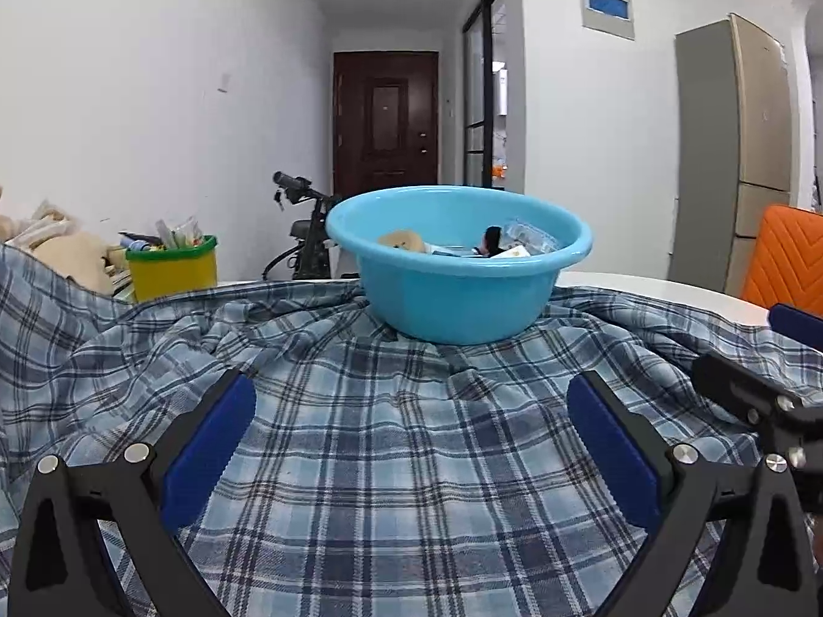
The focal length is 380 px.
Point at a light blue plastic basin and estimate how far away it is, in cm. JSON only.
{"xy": [456, 292], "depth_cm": 33.2}
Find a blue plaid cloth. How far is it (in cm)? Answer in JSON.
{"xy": [352, 462], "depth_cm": 22.4}
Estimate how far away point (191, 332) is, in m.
0.312
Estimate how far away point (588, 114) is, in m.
1.538
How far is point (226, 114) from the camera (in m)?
1.267
